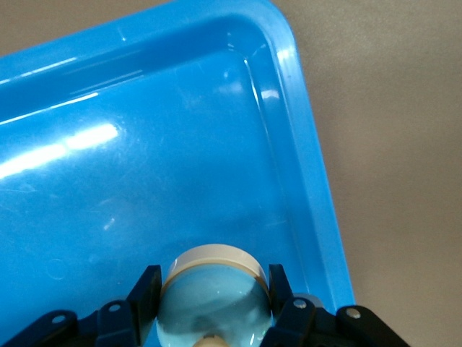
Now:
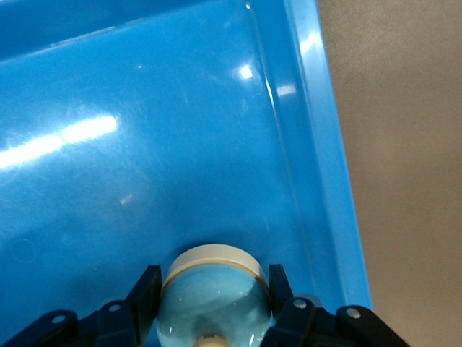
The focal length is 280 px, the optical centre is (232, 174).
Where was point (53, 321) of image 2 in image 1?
on the gripper
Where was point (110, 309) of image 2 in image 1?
on the gripper
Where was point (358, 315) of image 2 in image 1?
on the gripper
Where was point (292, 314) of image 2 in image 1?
on the gripper
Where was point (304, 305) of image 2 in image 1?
on the gripper
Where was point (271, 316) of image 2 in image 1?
on the gripper
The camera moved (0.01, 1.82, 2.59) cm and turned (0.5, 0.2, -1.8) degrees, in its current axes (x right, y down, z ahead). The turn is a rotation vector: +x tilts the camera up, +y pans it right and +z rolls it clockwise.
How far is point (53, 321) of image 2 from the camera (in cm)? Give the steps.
Match in image 1: it moves with the camera, so can't triangulate
Estimated depth ≈ 10.1 cm
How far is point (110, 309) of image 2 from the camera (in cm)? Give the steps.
Match in image 1: it moves with the camera, so can't triangulate
Estimated depth ≈ 11.0 cm
